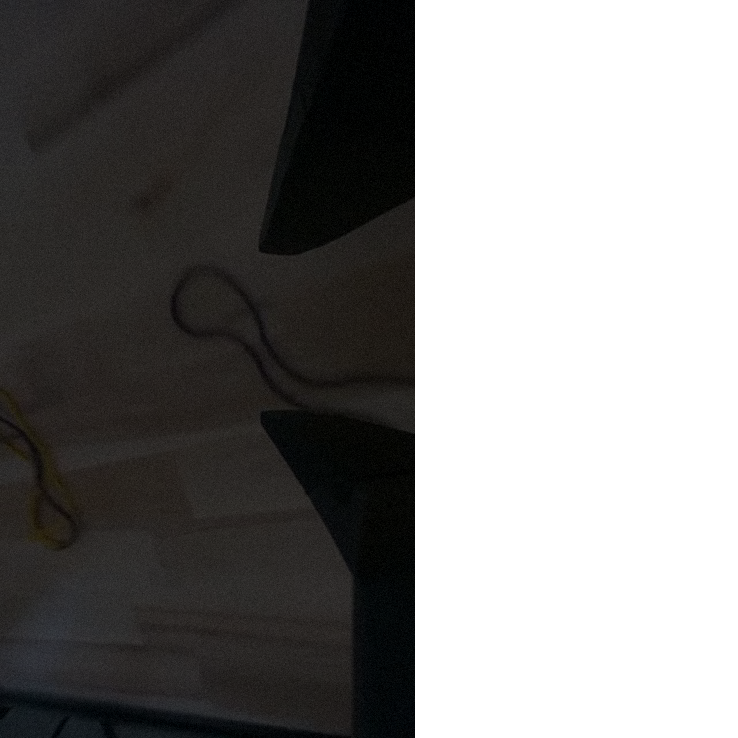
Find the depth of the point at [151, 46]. 16.9 cm
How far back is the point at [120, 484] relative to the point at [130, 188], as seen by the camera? 4.4 cm
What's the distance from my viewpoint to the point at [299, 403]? 17.9 cm
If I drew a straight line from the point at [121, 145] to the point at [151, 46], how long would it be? 4.3 cm
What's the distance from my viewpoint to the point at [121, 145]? 18.4 cm
